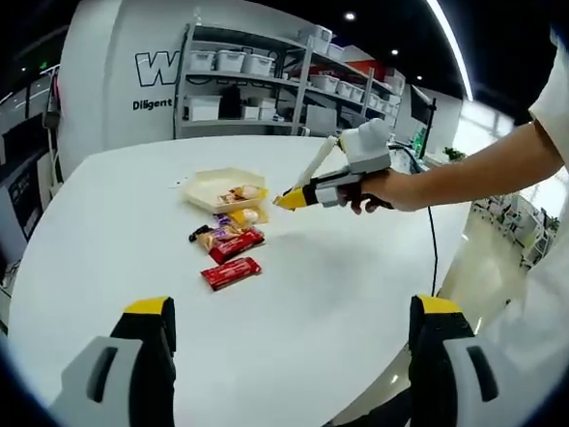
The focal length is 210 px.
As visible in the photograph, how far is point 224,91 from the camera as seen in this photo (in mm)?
2292

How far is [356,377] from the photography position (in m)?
0.17

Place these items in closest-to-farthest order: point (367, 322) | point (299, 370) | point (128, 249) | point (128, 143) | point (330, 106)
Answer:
point (299, 370), point (367, 322), point (128, 249), point (128, 143), point (330, 106)

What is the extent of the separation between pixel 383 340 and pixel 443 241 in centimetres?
41.4

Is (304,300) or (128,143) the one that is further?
(128,143)

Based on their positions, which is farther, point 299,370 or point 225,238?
point 225,238

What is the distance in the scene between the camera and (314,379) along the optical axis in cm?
17.0

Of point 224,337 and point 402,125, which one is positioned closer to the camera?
point 224,337

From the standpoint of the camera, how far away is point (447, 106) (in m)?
3.37

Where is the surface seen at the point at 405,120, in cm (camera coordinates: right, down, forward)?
(285.6, -222.1, 388.0)

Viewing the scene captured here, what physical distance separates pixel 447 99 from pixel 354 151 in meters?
5.74

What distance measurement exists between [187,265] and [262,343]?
0.17 meters

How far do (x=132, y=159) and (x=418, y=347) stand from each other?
0.93m

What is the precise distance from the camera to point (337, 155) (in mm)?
1072

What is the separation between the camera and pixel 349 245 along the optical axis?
39.1 centimetres

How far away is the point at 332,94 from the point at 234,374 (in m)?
3.23

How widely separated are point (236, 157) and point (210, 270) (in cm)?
58.3

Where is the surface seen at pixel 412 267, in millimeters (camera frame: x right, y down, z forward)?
(264, 112, 352)

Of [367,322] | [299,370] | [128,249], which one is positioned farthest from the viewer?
[128,249]

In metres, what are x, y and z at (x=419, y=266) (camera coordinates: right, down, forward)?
(0.286, 0.113, 0.355)

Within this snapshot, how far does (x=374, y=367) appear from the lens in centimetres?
18.0

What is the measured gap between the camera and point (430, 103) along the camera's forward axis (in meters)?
1.58

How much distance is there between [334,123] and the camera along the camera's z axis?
2.76m
